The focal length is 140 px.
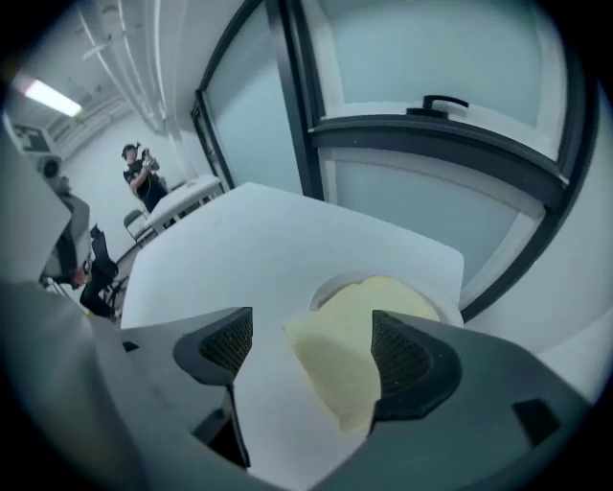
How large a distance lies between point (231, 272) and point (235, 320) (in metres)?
0.20

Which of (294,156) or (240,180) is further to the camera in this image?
(240,180)

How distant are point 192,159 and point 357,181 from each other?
290.8 centimetres

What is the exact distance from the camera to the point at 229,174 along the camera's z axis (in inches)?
72.61

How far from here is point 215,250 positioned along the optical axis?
295mm

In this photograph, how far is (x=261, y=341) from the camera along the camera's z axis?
147 mm

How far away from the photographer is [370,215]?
64.3cm

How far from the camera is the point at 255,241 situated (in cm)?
29.3

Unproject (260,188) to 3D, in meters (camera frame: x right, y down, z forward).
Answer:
(-0.187, -0.214, 0.533)

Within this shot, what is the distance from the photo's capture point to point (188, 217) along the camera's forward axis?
1.613ft

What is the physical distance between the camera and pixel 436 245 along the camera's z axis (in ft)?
0.65

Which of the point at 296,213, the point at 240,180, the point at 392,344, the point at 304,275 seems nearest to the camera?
the point at 392,344

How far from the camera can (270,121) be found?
27.92 inches

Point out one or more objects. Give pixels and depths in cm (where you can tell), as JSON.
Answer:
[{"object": "bread", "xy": [353, 344], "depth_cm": 12.6}, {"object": "person", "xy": [144, 178]}]

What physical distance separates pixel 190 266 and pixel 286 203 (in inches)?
11.33

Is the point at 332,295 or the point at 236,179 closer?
the point at 332,295

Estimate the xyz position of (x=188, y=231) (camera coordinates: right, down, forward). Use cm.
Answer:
(-39.6, -3.8, 39.9)

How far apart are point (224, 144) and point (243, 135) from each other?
0.68 m
